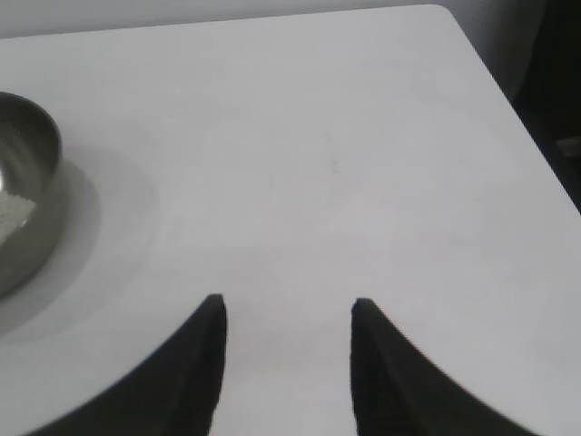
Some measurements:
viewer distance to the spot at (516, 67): 755 mm
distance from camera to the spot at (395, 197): 424 mm
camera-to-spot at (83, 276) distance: 385 mm
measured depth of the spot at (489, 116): 488 mm
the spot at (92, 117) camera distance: 514 mm
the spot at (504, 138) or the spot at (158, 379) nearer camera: The spot at (158, 379)
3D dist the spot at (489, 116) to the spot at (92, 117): 425 mm
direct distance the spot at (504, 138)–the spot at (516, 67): 360 mm
